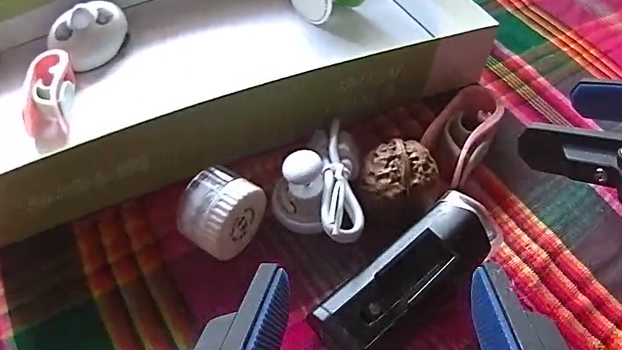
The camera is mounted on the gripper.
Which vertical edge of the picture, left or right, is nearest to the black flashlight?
Right.
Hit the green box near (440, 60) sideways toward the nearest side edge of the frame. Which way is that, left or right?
Right.
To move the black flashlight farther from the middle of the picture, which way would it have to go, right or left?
Right.
